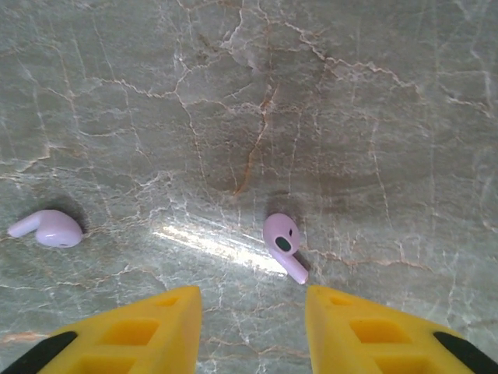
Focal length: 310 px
Operator: Would a move to the left bring the gripper in line with the tiny pale earbud at (57, 230)? Reply YES or NO.
Robot: YES
Operator: what correction lines the end effector up with the lilac earbud at (281, 233)? horizontal and vertical
I need it in m.
Robot: Right 0.011 m; up 0.005 m
Operator: How far should I advance the hand so its fingertips are level with the lilac earbud at (281, 233), in m?
Robot: 0.028 m
Operator: In the approach direction, what's the distance between the fingertips and the tiny pale earbud at (57, 230), in m?
Robot: 0.031 m
